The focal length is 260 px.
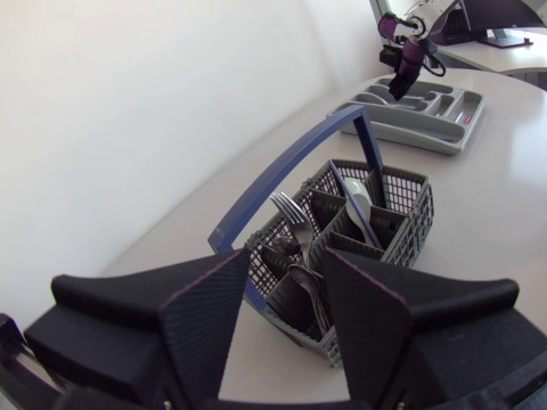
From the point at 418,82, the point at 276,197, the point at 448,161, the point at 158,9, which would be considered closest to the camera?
the point at 276,197

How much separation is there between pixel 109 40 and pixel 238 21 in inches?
15.82

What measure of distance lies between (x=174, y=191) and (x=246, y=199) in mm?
580

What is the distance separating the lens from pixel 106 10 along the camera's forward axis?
1.364 feet

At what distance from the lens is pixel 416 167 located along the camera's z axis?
43.7cm

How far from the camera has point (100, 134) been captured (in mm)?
534

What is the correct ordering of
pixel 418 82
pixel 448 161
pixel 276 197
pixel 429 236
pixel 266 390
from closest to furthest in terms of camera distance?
pixel 276 197
pixel 266 390
pixel 429 236
pixel 448 161
pixel 418 82

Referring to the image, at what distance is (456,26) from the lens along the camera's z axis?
0.837m

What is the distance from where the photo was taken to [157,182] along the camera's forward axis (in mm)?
668

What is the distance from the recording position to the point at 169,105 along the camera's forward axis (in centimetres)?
62.7

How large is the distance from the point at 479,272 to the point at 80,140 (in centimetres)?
82.8

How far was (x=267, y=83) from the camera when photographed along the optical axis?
31.14 inches

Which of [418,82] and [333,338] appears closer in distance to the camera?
[333,338]

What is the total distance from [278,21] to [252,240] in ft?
2.653

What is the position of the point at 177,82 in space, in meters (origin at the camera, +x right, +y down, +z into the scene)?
(-0.269, -0.331, 0.618)

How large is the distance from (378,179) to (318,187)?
3.27 inches

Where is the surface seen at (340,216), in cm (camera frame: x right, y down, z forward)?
(7.3, 1.4, 27.6)

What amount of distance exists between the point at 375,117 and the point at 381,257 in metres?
0.482

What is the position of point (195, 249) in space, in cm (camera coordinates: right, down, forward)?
(-16.6, 9.7, 52.7)

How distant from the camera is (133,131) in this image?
1.928ft

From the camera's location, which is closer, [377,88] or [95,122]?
[95,122]

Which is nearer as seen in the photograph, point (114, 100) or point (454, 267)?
point (454, 267)

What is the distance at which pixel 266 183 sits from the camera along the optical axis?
0.192 m
